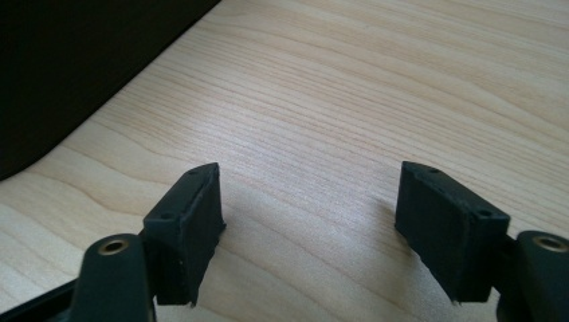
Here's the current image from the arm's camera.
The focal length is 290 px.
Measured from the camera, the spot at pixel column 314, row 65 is 148 mm away.
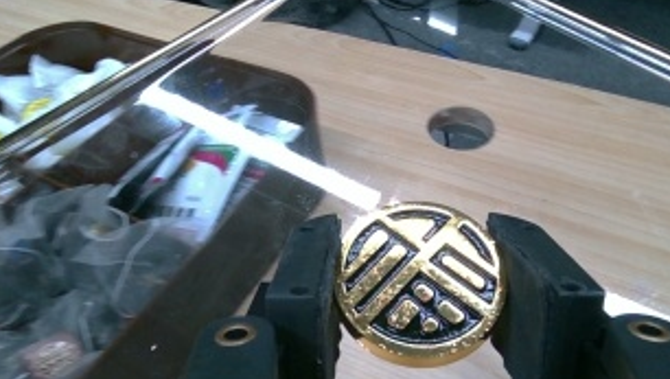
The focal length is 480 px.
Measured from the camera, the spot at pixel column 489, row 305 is 84 mm away.
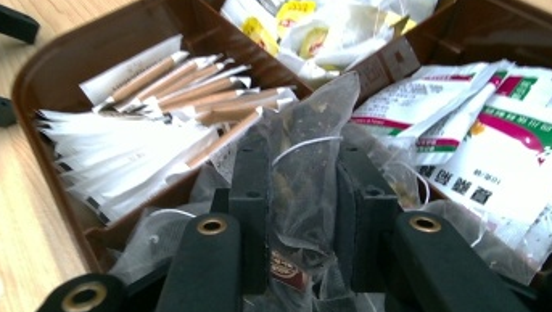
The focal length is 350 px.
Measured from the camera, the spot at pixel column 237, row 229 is 69 mm away.
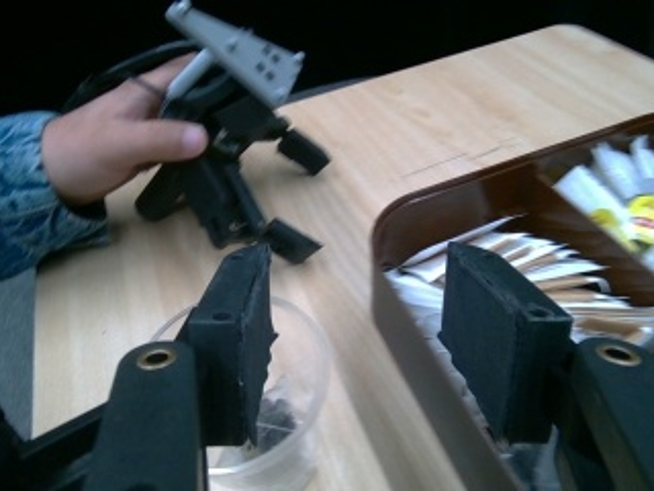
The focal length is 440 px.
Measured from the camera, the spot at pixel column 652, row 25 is 1273 mm away.
